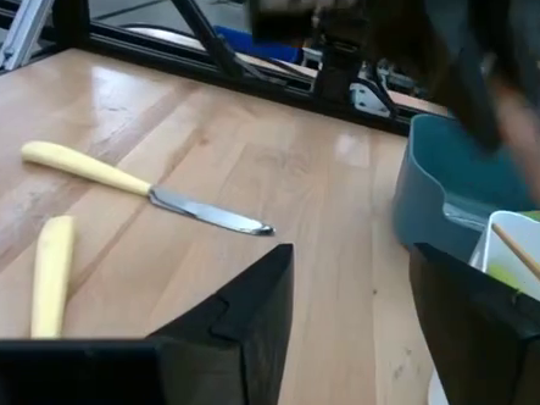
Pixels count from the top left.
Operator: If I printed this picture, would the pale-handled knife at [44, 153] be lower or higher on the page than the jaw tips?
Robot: The pale-handled knife at [44, 153] is higher in the picture.
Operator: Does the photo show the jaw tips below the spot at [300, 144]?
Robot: Yes.
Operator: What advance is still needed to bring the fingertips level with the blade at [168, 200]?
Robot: Close to 19.9 cm.
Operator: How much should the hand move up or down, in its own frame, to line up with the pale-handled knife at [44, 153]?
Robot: Move 2.7 cm down.
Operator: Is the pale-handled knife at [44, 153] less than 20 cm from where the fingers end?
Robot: no
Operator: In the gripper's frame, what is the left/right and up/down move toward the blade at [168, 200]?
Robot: Shift 12.7 cm left and 6.4 cm down.
